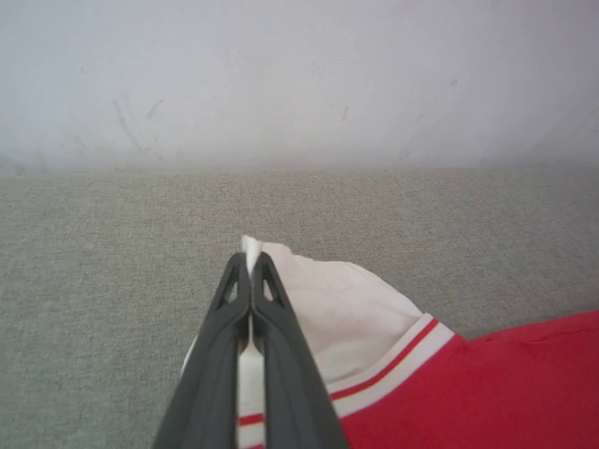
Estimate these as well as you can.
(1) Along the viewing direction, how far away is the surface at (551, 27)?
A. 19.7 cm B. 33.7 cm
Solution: B
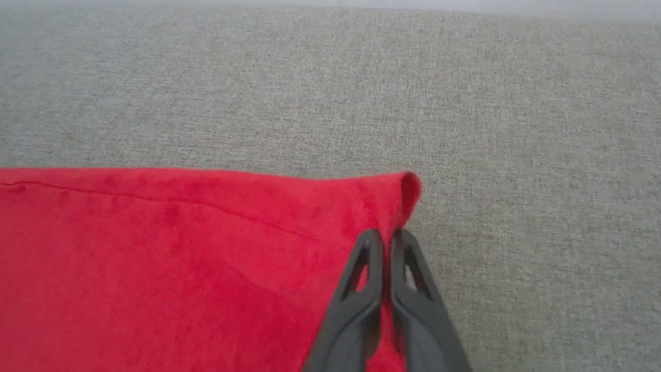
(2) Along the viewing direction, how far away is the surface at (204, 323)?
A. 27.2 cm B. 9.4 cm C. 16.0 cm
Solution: C
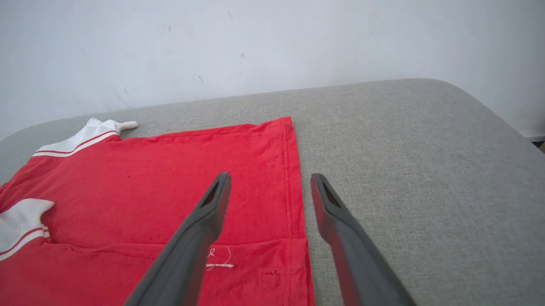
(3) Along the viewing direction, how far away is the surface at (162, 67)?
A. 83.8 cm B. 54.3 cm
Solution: B
